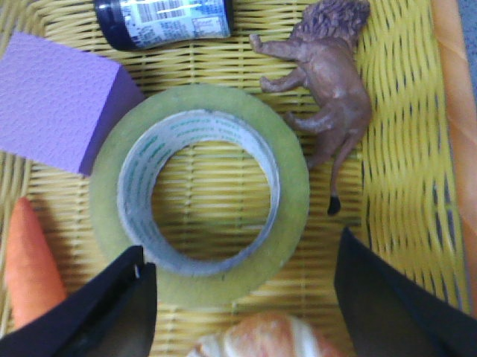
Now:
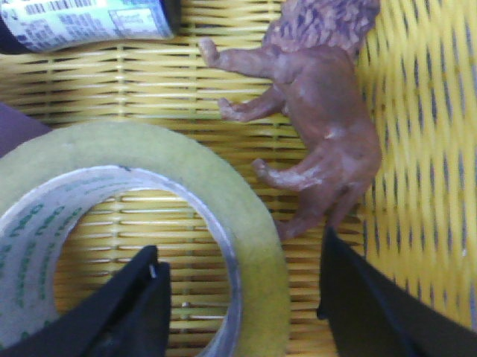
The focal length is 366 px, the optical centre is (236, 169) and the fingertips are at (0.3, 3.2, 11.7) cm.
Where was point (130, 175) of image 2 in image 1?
[211, 116]
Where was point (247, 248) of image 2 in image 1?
[283, 156]
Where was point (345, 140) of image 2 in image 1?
[346, 99]
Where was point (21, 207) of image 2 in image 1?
[148, 135]
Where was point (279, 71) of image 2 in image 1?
[301, 53]
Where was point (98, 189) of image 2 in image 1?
[184, 133]
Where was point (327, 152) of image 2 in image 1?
[334, 106]
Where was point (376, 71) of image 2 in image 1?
[368, 56]
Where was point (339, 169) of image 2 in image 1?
[342, 118]
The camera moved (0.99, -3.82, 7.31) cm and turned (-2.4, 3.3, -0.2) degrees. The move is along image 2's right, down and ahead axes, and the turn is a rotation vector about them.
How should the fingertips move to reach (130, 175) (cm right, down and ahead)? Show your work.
Match in image 1: (211, 116)
Lens distortion: small
With the camera's turn undone = (211, 116) rotated by (2.4, -3.3, 0.2) degrees = (190, 100)
Shift in y = 100 - 175 = -75 px
Pixels from centre = 100 - 169 = -69 px
Depth = (focal length · move down - pixels from centre · move ahead) / shift = (366 · (-3.82) - (-69) · 7.31) / (-75) = (-1398.12 - (-504.39)) / (-75) = -893.73 / (-75) = 11.9 cm
Right of the camera = (x - centre x) · depth / focal length = (130 - 236) · 11.9 / 366 = -3.4 cm
Down from the camera = (y - centre y) · depth / focal length = (175 - 169) · 11.9 / 366 = 0.2 cm
Offset = (right, down, depth) - fingertips = (-3.4, 0.2, 11.9) - (0.3, 3.2, 11.7) = (-3.7, -3.0, 0.2) cm
Between the fingers? no
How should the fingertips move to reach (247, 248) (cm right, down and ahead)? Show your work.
Match in image 1: (283, 156)
Lens distortion: small
With the camera's turn undone = (283, 156) rotated by (2.4, -3.3, 0.2) degrees = (262, 141)
Shift in y = 141 - 248 = -107 px
Pixels from centre = 141 - 169 = -28 px
Depth = (focal length · move down - pixels from centre · move ahead) / shift = (366 · (-3.82) - (-28) · 7.31) / (-107) = (-1398.12 - (-204.68)) / (-107) = -1193.44 / (-107) = 11.2 cm
Right of the camera = (x - centre x) · depth / focal length = (247 - 236) · 11.2 / 366 = 0.3 cm
Down from the camera = (y - centre y) · depth / focal length = (248 - 169) · 11.2 / 366 = 2.4 cm
Offset = (right, down, depth) - fingertips = (0.3, 2.4, 11.2) - (0.3, 3.2, 11.7) = (0.0, -0.8, -0.5) cm
Between the fingers? yes
